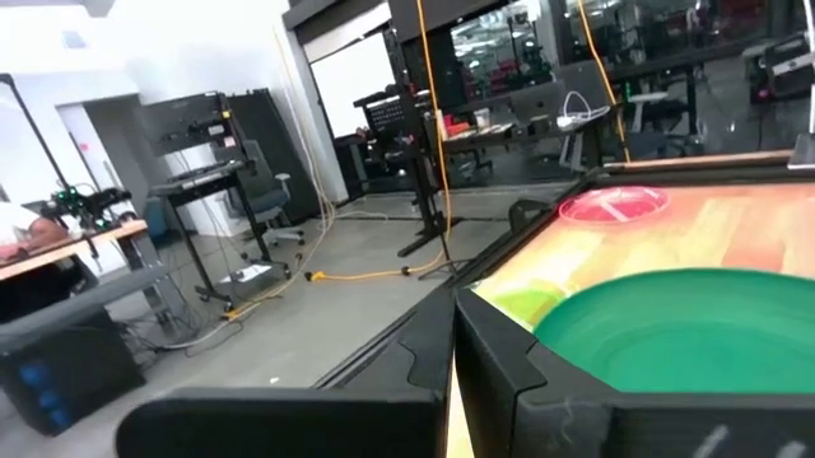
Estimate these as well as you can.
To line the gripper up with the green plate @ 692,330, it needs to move 9.0 inches to the right.
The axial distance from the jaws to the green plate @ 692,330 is 8.0 inches.
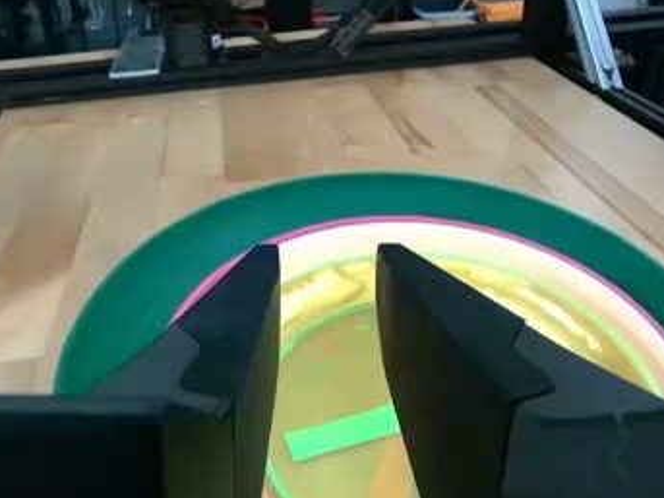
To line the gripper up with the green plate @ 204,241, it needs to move 1.7 inches to the left.
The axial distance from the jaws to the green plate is 7.3 inches.
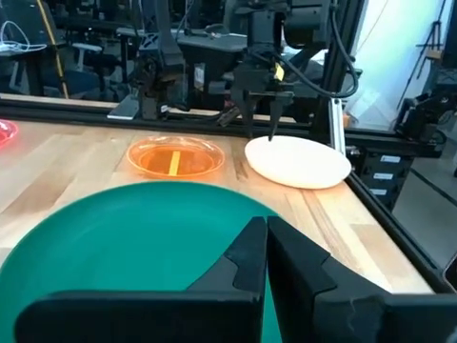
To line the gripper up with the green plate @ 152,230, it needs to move 3.9 inches to the left.
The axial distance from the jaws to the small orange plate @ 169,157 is 15.8 inches.
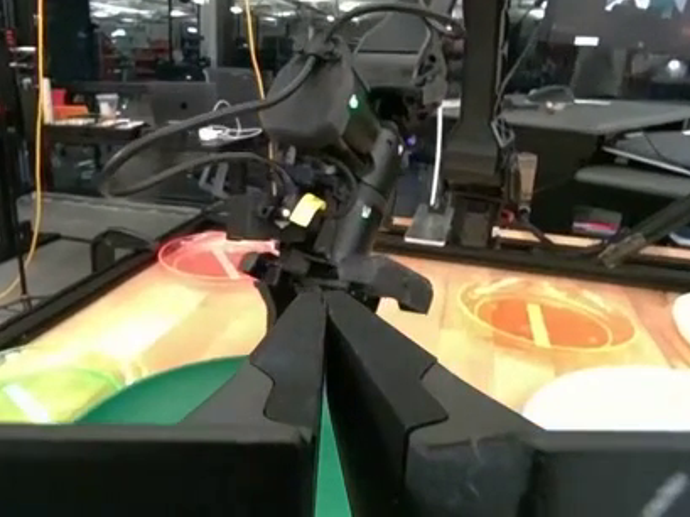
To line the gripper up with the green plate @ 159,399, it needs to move 3.1 inches to the left.
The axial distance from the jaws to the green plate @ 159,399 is 7.3 inches.
